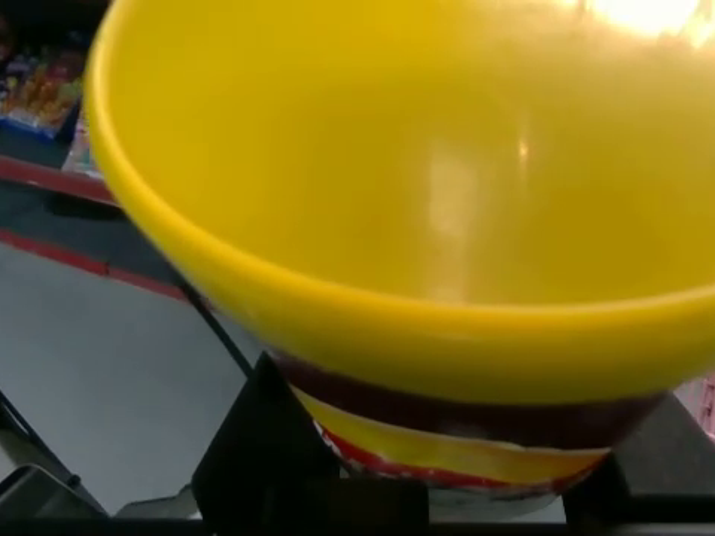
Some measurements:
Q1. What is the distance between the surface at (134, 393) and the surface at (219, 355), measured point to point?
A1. 9 inches.

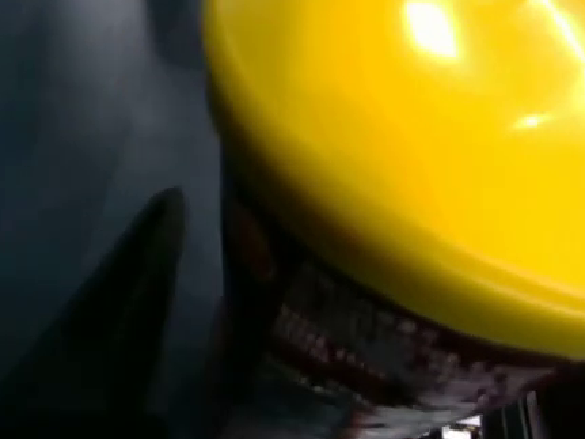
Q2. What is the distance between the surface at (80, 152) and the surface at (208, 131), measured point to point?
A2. 3 inches.

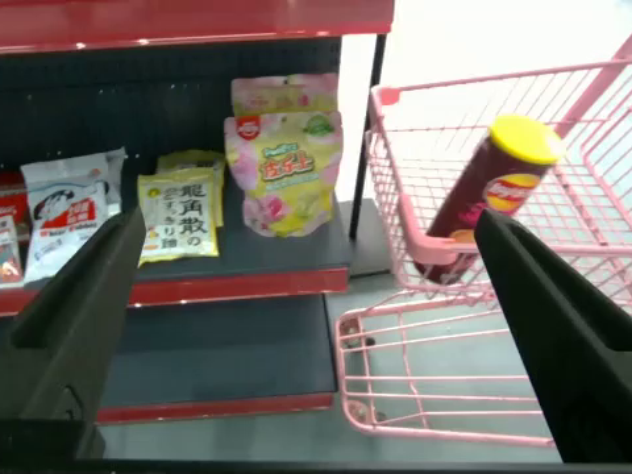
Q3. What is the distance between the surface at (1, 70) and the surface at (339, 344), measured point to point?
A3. 33 inches.

